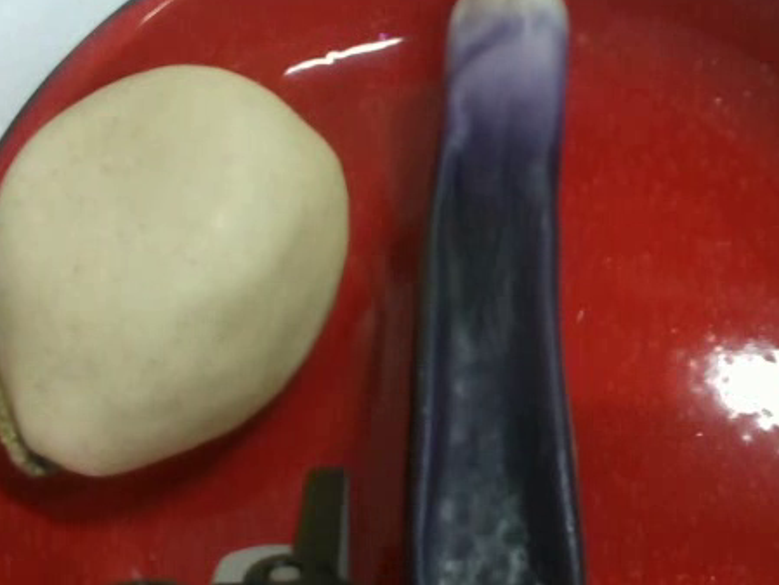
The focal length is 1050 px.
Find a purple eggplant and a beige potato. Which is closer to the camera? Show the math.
Purple eggplant: pixel (495, 346), depth ≈ 22.1 cm
Beige potato: pixel (157, 268), depth ≈ 20.0 cm
Comparison: 20.0 < 22.1
Answer: beige potato
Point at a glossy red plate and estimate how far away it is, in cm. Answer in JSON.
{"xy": [746, 207], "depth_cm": 26.3}
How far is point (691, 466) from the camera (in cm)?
24.0
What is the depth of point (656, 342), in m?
0.253
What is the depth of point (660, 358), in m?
0.251
